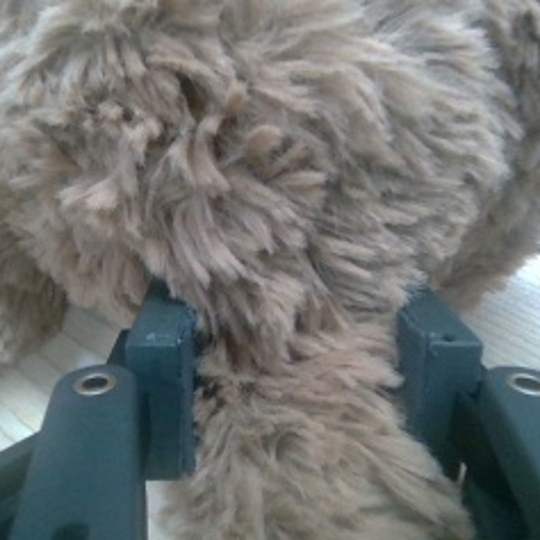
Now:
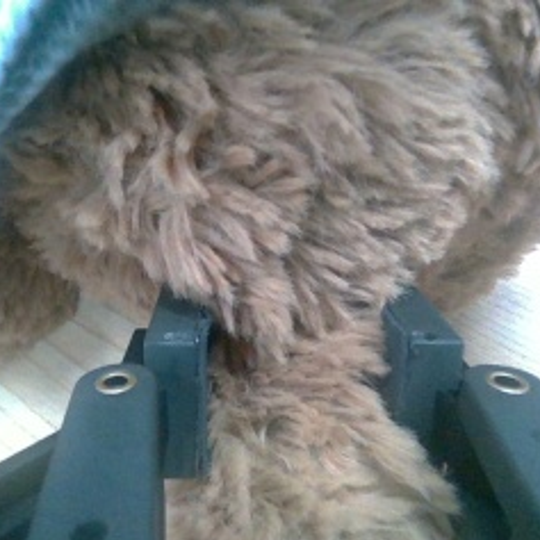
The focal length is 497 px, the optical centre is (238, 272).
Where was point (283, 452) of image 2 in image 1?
[293, 479]
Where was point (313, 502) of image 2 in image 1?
[326, 532]
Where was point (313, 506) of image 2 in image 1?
[326, 537]
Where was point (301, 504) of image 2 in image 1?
[314, 534]
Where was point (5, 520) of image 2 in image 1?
on the gripper
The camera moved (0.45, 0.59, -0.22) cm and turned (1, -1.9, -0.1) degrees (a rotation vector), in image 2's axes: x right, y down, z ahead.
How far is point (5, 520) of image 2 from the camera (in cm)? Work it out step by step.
Match in image 1: it moves with the camera, so can't triangulate
Depth ≈ 5.8 cm
